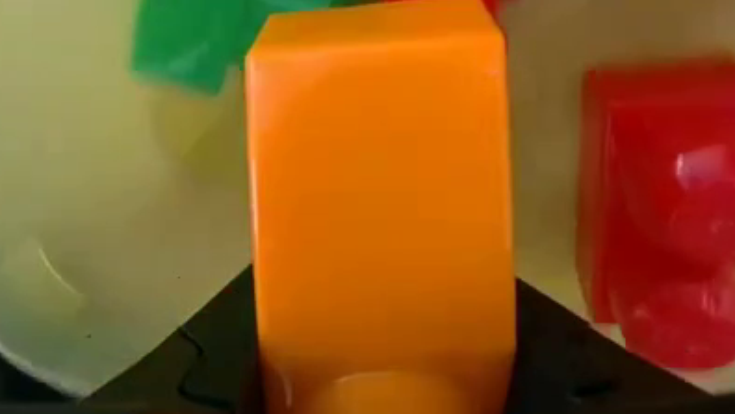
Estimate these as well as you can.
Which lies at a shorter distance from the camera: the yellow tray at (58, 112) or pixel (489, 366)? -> Pixel (489, 366).
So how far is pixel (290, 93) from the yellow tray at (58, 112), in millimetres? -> 120 millimetres.
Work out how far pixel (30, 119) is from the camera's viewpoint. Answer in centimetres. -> 16 centimetres.
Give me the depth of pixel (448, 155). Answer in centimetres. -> 7 centimetres.
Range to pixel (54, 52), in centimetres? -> 15 centimetres.
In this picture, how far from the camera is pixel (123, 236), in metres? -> 0.18 metres.
